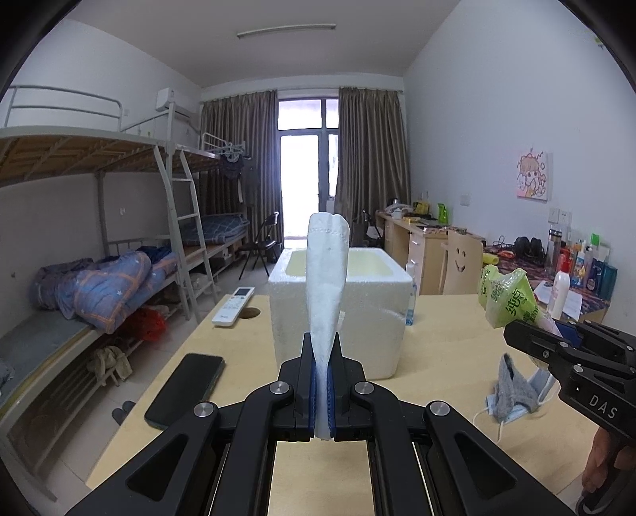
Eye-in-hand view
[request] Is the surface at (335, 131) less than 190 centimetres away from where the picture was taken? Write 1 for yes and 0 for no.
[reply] 0
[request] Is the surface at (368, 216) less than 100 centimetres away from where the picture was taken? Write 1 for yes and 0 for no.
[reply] 0
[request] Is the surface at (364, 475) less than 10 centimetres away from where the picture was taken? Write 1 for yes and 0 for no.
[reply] 0
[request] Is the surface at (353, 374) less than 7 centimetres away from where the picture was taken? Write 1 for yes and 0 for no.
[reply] 0
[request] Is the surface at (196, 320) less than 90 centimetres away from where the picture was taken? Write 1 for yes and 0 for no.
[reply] 0
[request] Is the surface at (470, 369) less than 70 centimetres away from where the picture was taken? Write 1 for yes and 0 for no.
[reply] 1
